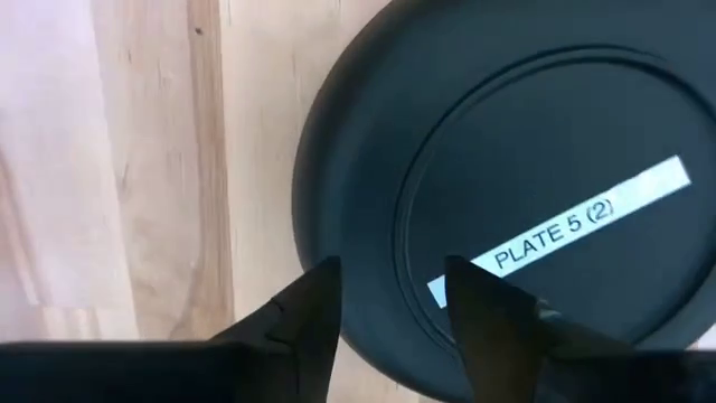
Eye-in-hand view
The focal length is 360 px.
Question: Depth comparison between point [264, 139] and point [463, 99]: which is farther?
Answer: point [264, 139]

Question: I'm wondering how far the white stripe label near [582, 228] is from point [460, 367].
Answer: 7.2 cm

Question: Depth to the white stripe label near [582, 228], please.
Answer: 13.3 cm

